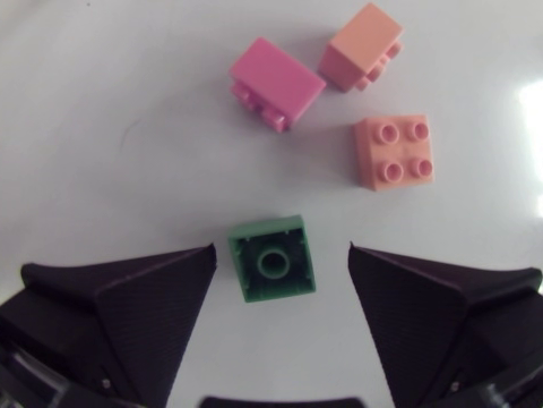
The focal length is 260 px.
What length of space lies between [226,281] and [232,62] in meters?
0.11

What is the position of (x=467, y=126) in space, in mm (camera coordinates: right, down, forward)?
(113, -43, 111)

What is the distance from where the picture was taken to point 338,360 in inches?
5.45

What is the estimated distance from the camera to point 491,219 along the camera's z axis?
12.0 centimetres

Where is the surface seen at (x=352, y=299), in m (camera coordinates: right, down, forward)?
(0.044, 0.054, 0.130)

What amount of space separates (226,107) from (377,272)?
9.8cm

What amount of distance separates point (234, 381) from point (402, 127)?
0.593ft

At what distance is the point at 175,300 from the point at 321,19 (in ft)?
0.47

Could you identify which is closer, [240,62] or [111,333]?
[111,333]

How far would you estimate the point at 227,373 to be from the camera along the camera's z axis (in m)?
0.14

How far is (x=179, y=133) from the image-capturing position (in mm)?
119

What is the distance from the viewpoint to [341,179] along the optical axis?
0.394 feet

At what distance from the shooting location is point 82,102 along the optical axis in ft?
0.39

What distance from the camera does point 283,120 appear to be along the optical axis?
96mm

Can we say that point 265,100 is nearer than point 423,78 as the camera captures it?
Yes

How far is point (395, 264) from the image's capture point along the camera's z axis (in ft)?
0.23

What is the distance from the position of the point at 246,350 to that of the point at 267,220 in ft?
0.28

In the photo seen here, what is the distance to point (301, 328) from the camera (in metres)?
0.13

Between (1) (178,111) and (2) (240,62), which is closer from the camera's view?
(2) (240,62)

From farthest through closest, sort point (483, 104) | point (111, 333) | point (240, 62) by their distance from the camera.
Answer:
point (483, 104)
point (240, 62)
point (111, 333)

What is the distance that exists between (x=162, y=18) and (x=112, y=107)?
58mm

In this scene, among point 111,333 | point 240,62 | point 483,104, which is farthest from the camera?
point 483,104

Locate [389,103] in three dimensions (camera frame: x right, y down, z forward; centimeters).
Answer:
(6.0, -5.0, 11.2)
